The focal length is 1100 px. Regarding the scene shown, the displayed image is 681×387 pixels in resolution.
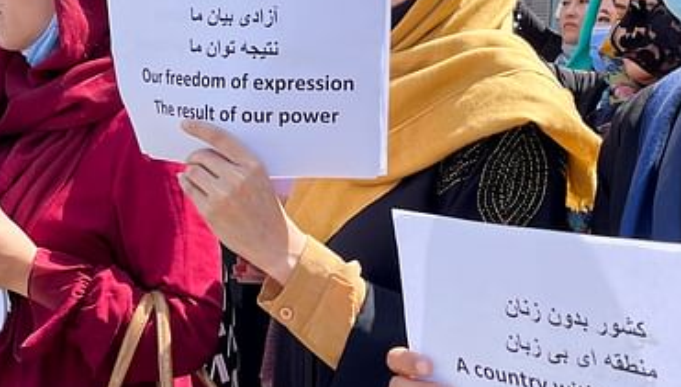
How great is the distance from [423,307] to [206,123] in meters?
0.36

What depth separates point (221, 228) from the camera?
1392 millimetres

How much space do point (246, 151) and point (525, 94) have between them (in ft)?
1.34

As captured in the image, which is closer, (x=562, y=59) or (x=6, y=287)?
(x=6, y=287)

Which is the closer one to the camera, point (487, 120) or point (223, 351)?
point (487, 120)

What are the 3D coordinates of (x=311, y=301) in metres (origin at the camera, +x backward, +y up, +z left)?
(-1.43, -0.14, 0.04)

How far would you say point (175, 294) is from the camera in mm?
1840

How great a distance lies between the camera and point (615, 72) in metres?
2.91

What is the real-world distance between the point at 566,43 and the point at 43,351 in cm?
339

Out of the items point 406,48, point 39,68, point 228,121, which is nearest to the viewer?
point 228,121

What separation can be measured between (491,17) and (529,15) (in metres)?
2.50

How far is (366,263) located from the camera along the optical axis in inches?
62.4

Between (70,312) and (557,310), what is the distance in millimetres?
924

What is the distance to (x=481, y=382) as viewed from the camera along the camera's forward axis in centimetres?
118

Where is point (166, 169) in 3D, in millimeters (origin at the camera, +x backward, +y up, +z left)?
(-1861, 41, 297)

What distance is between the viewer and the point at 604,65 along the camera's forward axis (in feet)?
12.5

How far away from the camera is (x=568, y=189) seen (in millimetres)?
1535

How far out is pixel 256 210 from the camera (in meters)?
1.37

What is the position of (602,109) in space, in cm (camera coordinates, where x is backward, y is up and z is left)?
(-259, 20, -61)

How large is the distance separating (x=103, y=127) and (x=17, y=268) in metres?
0.32

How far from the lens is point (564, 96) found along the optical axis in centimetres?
158

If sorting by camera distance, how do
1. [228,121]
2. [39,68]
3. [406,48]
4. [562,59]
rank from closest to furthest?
[228,121], [406,48], [39,68], [562,59]
